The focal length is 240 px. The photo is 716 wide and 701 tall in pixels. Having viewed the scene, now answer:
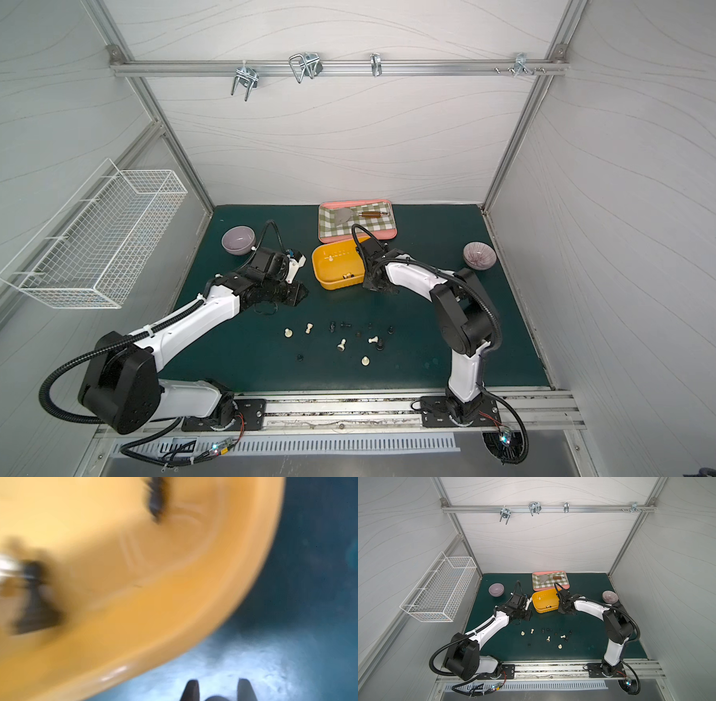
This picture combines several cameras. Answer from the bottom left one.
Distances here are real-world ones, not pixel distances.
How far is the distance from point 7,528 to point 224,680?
5.65 inches

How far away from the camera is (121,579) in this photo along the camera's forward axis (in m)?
0.13

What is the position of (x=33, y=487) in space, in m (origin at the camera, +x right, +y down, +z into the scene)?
(-0.077, -0.052, 0.136)

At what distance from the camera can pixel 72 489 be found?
132 millimetres

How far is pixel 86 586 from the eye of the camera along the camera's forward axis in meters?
0.14

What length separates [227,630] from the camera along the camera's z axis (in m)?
0.13

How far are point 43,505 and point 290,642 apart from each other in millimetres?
150

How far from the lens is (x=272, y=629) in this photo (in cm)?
12.7

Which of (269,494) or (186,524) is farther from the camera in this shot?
(186,524)

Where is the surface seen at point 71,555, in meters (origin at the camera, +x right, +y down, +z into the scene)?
(-0.057, -0.018, 0.138)

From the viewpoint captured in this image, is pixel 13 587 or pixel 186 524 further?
pixel 13 587

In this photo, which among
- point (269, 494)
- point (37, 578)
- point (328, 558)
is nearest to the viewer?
point (269, 494)

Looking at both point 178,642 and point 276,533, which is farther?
point 276,533

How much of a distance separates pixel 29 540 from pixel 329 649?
6.75 inches

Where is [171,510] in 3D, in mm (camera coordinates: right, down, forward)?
(-3, -38, 121)

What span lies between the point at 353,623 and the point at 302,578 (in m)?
0.03

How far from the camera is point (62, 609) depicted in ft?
0.47

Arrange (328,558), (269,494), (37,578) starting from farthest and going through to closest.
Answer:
(37,578)
(328,558)
(269,494)

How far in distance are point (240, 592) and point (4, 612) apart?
0.14 meters

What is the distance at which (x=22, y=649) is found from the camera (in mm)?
149

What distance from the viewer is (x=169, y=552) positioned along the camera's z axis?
12.5cm

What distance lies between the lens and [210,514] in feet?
0.38

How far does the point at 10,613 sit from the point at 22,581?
2.4 centimetres
